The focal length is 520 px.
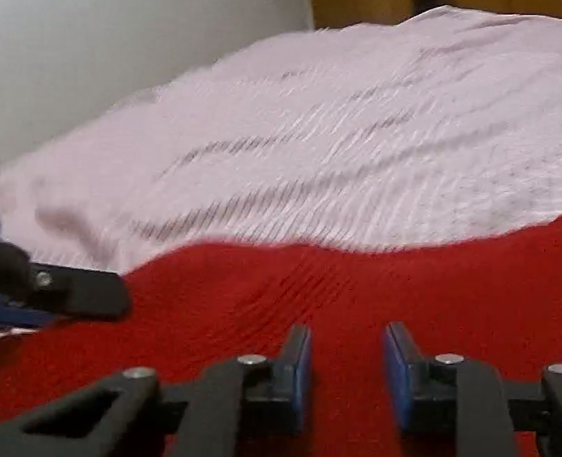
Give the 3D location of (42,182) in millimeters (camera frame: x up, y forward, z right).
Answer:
(59, 636, -316)

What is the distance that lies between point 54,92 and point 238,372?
2185 mm

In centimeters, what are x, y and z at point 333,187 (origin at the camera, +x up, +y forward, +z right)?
(3.6, 45.0, 4.5)

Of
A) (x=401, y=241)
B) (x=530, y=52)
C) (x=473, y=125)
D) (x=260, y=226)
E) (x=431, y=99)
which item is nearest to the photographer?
(x=401, y=241)

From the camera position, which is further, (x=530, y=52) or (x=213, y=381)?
(x=530, y=52)

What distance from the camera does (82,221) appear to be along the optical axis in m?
0.456

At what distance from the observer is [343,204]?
41.9 centimetres

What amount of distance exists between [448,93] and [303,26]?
306.6 centimetres

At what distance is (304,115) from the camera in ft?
2.227

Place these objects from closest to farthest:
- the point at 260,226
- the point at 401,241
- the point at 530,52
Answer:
1. the point at 401,241
2. the point at 260,226
3. the point at 530,52

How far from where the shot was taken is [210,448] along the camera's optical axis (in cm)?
6.9

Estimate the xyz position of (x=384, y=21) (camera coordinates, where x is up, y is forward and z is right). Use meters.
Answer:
(1.286, 3.011, 0.618)

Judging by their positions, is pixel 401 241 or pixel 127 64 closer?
pixel 401 241

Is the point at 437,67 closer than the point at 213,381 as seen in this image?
No

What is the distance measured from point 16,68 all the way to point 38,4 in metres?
0.284

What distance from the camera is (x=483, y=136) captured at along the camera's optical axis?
490 mm

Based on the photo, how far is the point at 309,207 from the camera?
1.404 feet

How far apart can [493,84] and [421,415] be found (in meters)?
0.664

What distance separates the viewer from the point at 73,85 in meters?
2.052

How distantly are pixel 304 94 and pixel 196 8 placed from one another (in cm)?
210.0

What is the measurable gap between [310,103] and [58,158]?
1.360 feet

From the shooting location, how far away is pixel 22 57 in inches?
71.73

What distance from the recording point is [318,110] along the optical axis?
2.245ft
